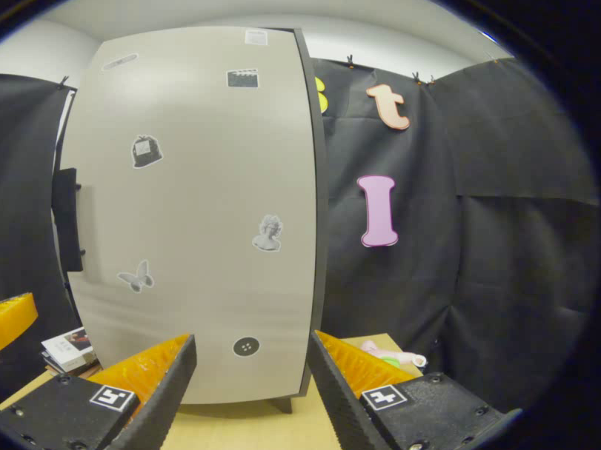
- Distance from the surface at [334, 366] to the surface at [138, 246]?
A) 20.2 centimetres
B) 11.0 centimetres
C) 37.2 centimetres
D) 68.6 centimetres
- A
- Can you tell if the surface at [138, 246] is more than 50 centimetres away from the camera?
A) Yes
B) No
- B
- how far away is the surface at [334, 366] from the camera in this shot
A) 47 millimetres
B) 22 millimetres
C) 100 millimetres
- C
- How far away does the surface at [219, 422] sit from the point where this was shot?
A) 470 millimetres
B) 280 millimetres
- B
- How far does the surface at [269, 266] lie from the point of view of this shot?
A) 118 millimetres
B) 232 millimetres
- B
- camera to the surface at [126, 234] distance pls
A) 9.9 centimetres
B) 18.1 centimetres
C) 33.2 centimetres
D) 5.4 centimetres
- B
